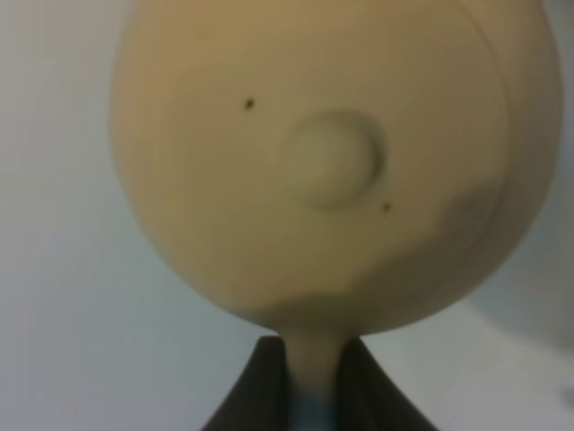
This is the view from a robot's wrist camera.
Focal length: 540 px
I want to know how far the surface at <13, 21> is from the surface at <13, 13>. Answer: Approximately 0.3 cm.
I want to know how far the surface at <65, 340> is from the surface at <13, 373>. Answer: Approximately 3.0 cm.
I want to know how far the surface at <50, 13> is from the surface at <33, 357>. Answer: Approximately 14.2 cm.
